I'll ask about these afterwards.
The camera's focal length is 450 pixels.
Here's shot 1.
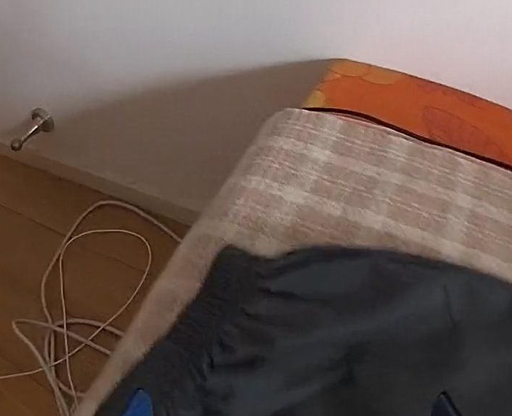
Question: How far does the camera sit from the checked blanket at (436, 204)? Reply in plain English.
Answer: The checked blanket at (436, 204) appears at a camera distance of 249 mm.

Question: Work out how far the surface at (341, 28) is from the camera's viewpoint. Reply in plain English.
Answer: The surface at (341, 28) lies at roughly 365 mm from the camera.

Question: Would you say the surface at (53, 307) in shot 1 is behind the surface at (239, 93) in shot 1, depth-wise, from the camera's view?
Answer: yes

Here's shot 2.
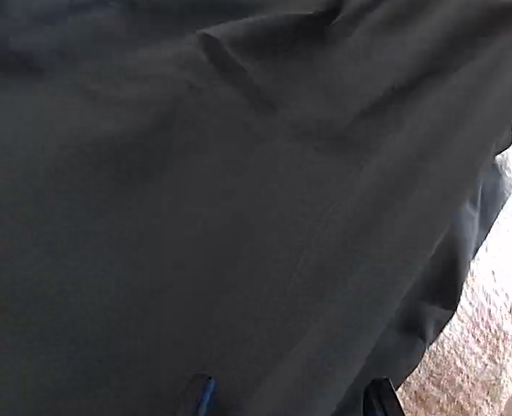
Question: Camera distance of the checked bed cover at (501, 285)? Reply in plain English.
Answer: The checked bed cover at (501, 285) sits 192 mm from the camera.

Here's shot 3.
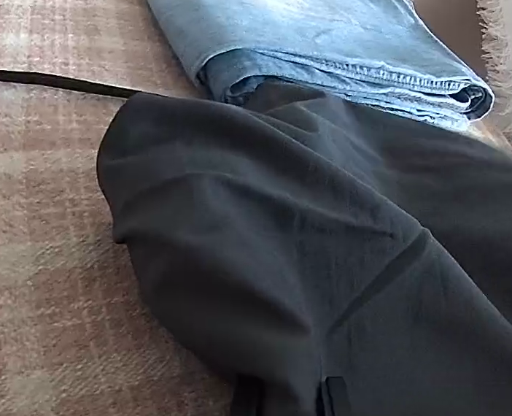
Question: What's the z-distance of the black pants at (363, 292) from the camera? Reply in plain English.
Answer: Relative to the camera, the black pants at (363, 292) sit at a depth of 117 mm.

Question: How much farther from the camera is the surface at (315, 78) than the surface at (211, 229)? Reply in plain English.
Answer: Taking the surface at (211, 229) as the reference, the surface at (315, 78) is farther away by 94 mm.

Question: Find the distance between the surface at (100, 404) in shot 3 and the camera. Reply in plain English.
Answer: The surface at (100, 404) in shot 3 lies at roughly 106 mm from the camera.

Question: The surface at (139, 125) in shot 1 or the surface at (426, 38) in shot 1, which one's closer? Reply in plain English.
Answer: Between the surface at (426, 38) in shot 1 and the surface at (139, 125) in shot 1, the one more in the foreground is the surface at (426, 38) in shot 1.

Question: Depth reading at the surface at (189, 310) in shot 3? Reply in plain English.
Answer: From the look of it, the surface at (189, 310) in shot 3 is 103 mm from the camera.

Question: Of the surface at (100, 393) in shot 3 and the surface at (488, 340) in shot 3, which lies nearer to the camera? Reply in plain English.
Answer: The surface at (100, 393) in shot 3 and the surface at (488, 340) in shot 3 differ in depth, and the closer of them is the surface at (100, 393) in shot 3.

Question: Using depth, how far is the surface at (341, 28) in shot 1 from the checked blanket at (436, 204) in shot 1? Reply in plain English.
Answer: The checked blanket at (436, 204) in shot 1 lies at a distance from the surface at (341, 28) in shot 1 of about 194 mm.

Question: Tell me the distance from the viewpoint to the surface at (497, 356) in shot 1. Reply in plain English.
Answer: The depth of the surface at (497, 356) in shot 1 is 176 mm.

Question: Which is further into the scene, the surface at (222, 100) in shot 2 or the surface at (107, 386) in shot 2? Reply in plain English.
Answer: Of the two, the surface at (222, 100) in shot 2 and the surface at (107, 386) in shot 2, the farther is the surface at (222, 100) in shot 2.

